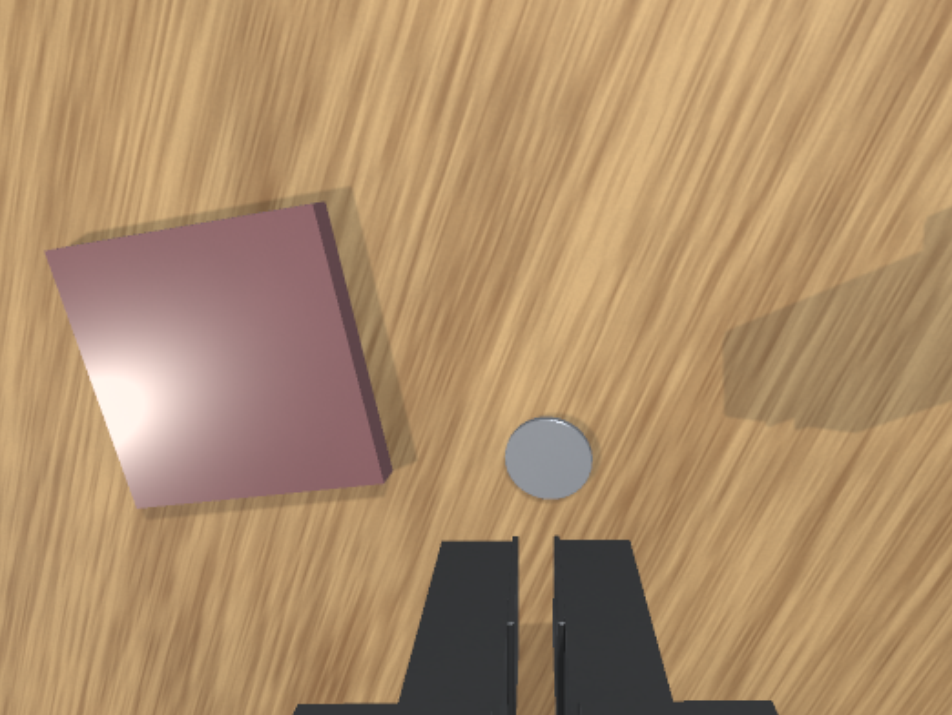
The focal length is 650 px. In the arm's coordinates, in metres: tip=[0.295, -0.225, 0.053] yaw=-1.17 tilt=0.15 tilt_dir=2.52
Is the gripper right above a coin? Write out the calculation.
Coin: pixel (548, 458)
Spot straight below the gripper: (559, 470)
Gap right in the image ≈ -0.003 m
Gap up in the image ≈ 0.003 m
Image right, in the arm's axes = (cos(yaw), sin(yaw)) = (cos(-1.17), sin(-1.17)) = (0.390, -0.921)
Image up, in the arm's axes = (-sin(yaw), cos(yaw)) = (0.921, 0.390)
Move = gap right × image right + gap up × image up = -0.003 × (0.390, -0.921) + 0.003 × (0.921, 0.390) = (0.002, 0.004) m
Goal = tip + move = (0.295, -0.225) + (0.002, 0.004) = (0.297, -0.221) m
Length of the move = √(0.002² + 0.004²) = 0.004 m
Lined up (within 0.02 m)? 0.004 < 0.02, so yes
